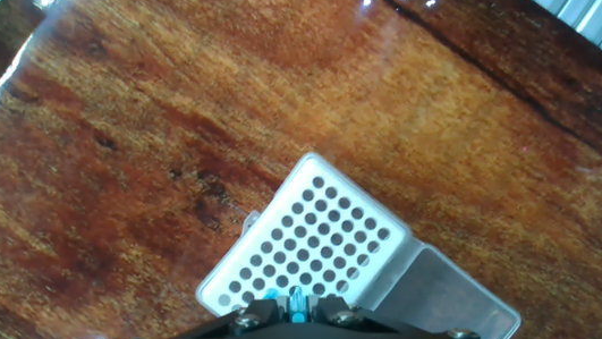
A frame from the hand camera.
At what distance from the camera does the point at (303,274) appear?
32.1 centimetres
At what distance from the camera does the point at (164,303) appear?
37.9 centimetres
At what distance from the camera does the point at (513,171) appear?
37.6 centimetres
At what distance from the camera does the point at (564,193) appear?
37.5 centimetres
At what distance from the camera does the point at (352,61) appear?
37.8 centimetres
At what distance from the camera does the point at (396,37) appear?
37.8 centimetres
